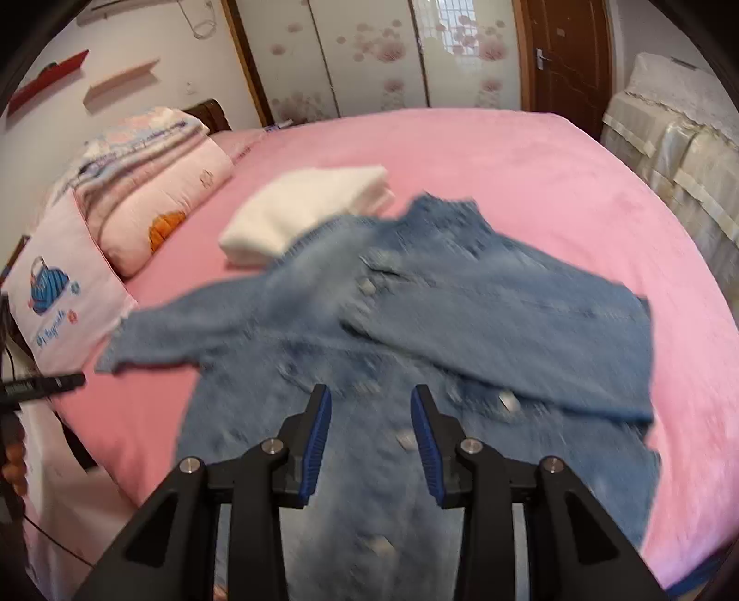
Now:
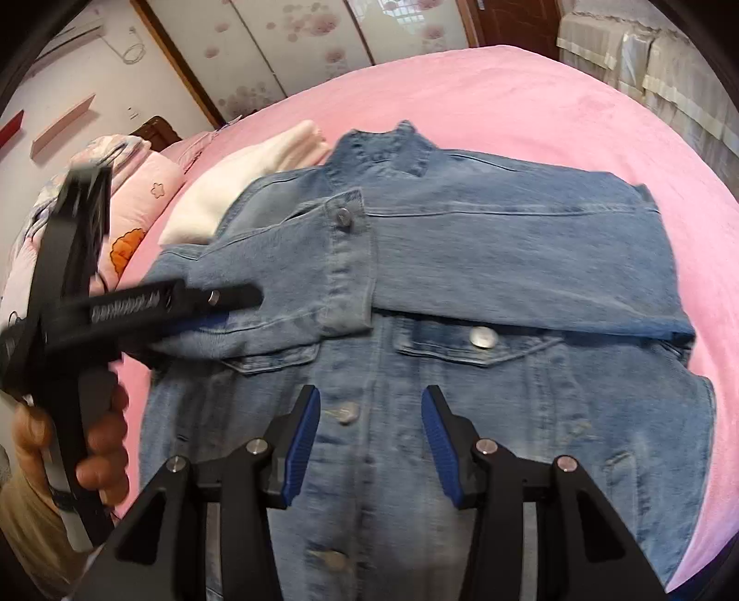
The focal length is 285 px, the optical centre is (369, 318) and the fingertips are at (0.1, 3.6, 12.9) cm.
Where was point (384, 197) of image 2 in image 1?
[447, 269]
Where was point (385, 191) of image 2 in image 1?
[448, 264]
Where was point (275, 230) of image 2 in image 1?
[352, 273]
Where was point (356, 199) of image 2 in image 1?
[426, 267]
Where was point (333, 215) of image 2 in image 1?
[408, 277]
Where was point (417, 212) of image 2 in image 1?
[471, 290]
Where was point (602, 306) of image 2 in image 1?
[591, 391]
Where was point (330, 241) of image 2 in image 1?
[405, 298]
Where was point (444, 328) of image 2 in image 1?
[485, 390]
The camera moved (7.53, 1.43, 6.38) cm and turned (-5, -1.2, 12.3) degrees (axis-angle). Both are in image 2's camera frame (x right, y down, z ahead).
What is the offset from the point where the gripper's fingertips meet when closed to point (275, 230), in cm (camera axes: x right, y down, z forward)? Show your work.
Match in image 1: (352, 273)
Lens distortion: too large to triangulate
Estimated depth: about 28.1 cm
Right of the camera: about -10.0 cm
Down from the camera: about -9.3 cm
From the fingertips = (right, down, depth) - fingertips = (-10.0, -9.3, 28.1) - (0.1, 3.6, 12.9) = (-10.1, -12.9, 15.2) cm
Would the fingertips close on that exact spot? no
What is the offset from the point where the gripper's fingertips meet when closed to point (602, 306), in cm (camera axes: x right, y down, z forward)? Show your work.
Match in image 1: (591, 391)
Lens distortion: too large to triangulate
Estimated depth: about 15.2 cm
Right of the camera: about 16.6 cm
Down from the camera: about -0.8 cm
From the fingertips = (right, down, depth) - fingertips = (16.6, -0.8, 15.2) - (0.1, 3.6, 12.9) = (16.5, -4.4, 2.3) cm
Would the fingertips close on that exact spot? no
